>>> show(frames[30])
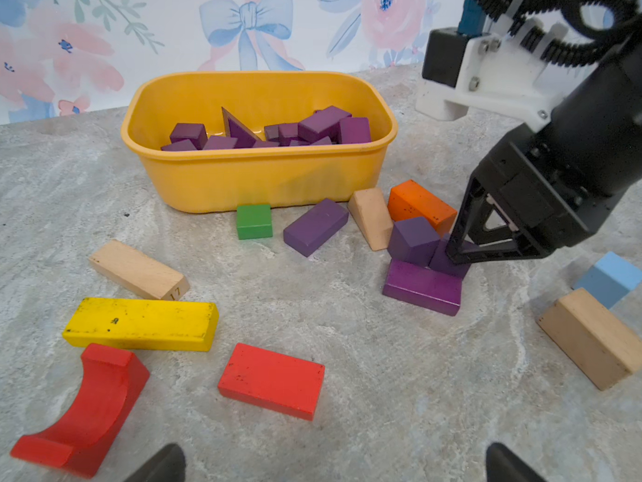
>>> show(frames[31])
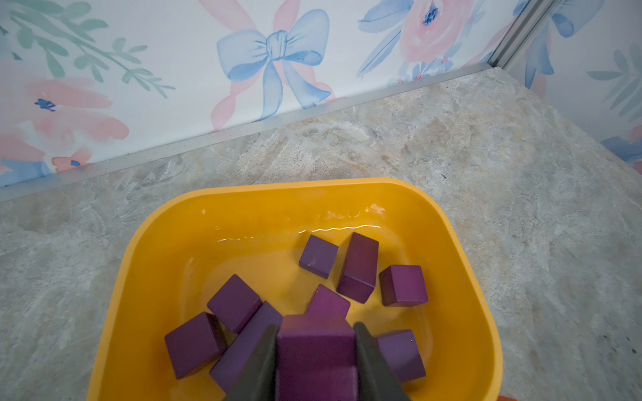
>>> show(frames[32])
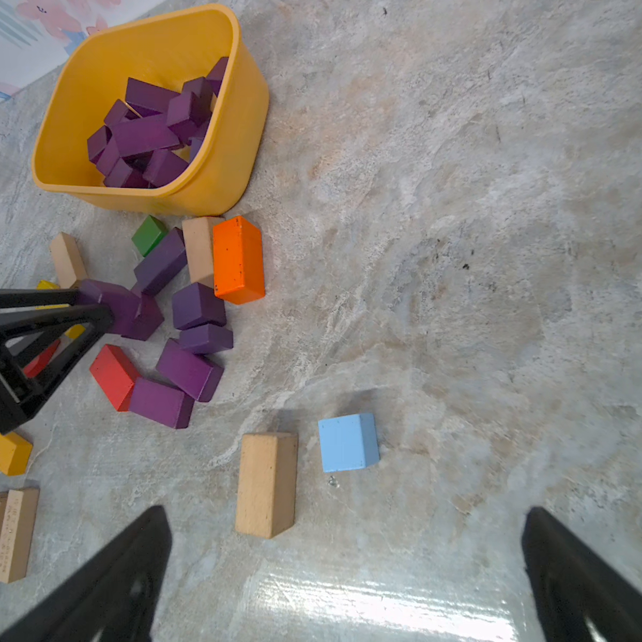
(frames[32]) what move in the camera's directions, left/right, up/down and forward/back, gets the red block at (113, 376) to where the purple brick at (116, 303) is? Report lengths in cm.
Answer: Right: 2.1 centimeters; up: 6.6 centimeters; back: 2.9 centimeters.
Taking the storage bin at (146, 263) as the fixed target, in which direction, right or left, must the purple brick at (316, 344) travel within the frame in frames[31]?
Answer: Left.
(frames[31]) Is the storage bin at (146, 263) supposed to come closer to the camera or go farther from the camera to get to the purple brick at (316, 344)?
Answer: Closer.
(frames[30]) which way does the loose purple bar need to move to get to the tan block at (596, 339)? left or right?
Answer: Right.
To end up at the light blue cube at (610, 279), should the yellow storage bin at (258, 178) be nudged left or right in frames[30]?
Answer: Right.
